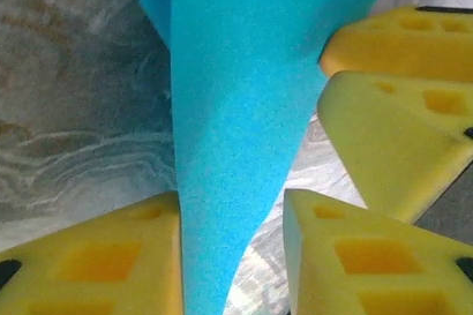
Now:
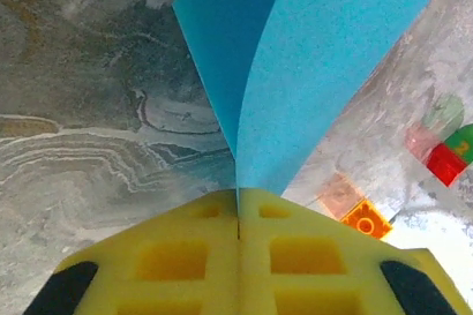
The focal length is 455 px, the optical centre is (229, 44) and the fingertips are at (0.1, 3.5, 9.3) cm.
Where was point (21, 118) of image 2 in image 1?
[65, 134]
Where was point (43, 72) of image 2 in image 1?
[78, 88]
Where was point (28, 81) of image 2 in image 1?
[66, 99]
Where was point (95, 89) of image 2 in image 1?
[128, 96]
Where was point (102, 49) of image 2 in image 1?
[129, 57]
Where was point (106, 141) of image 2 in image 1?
[145, 145]
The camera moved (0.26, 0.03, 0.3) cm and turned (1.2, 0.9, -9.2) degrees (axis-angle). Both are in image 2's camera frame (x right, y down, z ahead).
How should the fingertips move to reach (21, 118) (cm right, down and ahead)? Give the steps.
Match in image 1: (65, 134)
Lens distortion: small
With the camera's turn undone = (65, 134) rotated by (-1.2, -0.9, 9.2) degrees = (43, 116)
Disparity in x = 43 − 21 = 22 px
Pixels from centre = 43 − 229 = -186 px
Depth = (focal length × move right − pixels from centre × move ahead) ÷ disparity = (455 × 0.26 − (-186) × 0.3) ÷ 22 = (118.3 − (-55.8)) ÷ 22 = 174.1 ÷ 22 = 7.9 cm
Right of the camera = (x − centre x) × depth ÷ focal length = (21 − 229) × 7.9 ÷ 455 = -3.6 cm
Down from the camera = (y − centre y) × depth ÷ focal length = (118 − 44) × 7.9 ÷ 455 = 1.3 cm
From the fingertips = (right, down, depth) − fingertips = (-3.6, 1.3, 7.9) − (0.1, 3.5, 9.3) = (-3.7, -2.2, -1.4) cm
Between the fingers? no
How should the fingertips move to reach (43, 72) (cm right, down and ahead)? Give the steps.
Match in image 1: (78, 88)
Lens distortion: small
With the camera's turn undone = (78, 88) rotated by (-1.2, -0.9, 9.2) degrees = (64, 72)
Disparity in x = 64 − 43 = 21 px
Pixels from centre = 64 − 229 = -165 px
Depth = (focal length × move right − pixels from centre × move ahead) ÷ disparity = (455 × 0.26 − (-165) × 0.3) ÷ 21 = (118.3 − (-49.5)) ÷ 21 = 167.8 ÷ 21 = 8.0 cm
Right of the camera = (x − centre x) × depth ÷ focal length = (43 − 229) × 8.0 ÷ 455 = -3.3 cm
Down from the camera = (y − centre y) × depth ÷ focal length = (72 − 44) × 8.0 ÷ 455 = 0.5 cm
From the fingertips = (right, down, depth) − fingertips = (-3.3, 0.5, 8.0) − (0.1, 3.5, 9.3) = (-3.4, -3.0, -1.3) cm
Between the fingers? no
